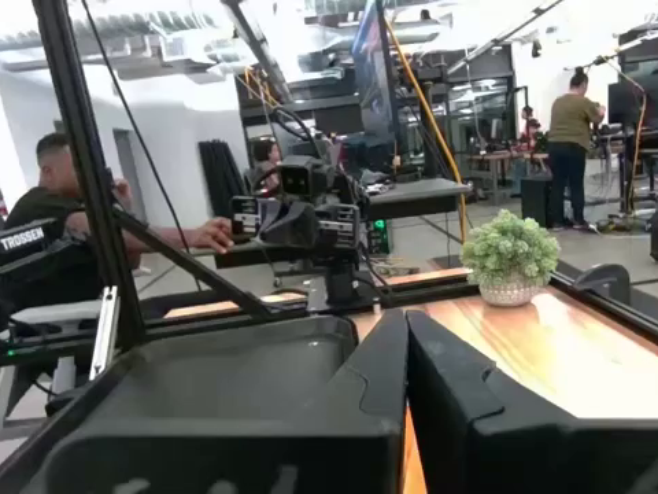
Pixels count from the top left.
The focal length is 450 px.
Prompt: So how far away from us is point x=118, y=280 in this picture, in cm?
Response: 75.9 cm

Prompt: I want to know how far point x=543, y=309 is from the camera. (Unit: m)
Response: 0.660 m

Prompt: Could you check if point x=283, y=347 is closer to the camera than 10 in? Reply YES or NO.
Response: NO

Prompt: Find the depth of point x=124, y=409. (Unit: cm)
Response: 54.7 cm

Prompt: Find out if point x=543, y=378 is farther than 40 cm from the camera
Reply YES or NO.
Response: YES

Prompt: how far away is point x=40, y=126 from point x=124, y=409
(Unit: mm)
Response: 6155 mm

